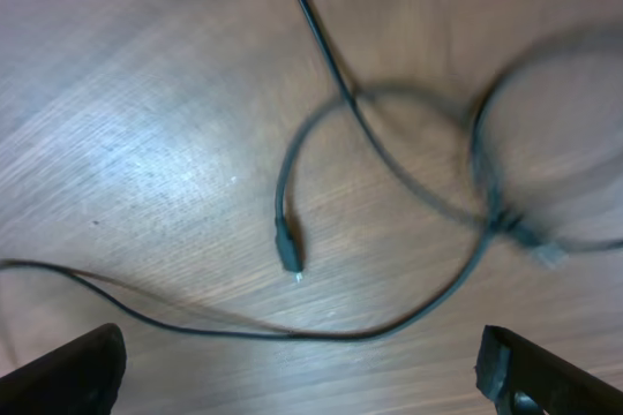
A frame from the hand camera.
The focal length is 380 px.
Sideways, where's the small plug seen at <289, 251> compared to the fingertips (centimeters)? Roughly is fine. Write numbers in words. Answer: Left one centimetre.
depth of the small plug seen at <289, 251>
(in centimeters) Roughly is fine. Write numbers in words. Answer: Twenty-one centimetres.
